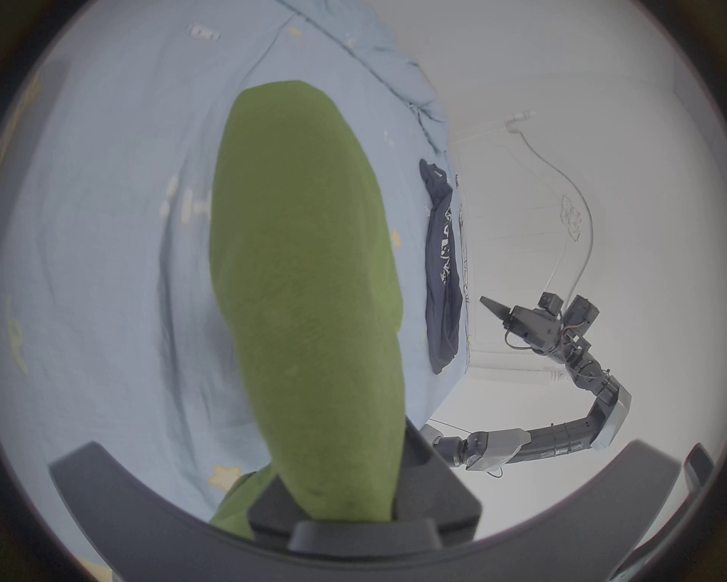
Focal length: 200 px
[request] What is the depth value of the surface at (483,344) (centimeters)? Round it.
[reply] Somewhere near 81 cm.
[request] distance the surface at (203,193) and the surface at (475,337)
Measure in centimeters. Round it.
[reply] About 103 cm apart.
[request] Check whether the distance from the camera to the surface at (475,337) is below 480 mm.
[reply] no
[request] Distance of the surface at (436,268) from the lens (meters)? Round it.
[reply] That's 0.53 m.
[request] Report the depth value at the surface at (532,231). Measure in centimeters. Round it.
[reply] Around 70 cm.
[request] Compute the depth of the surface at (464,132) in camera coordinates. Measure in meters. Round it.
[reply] It's about 0.92 m away.
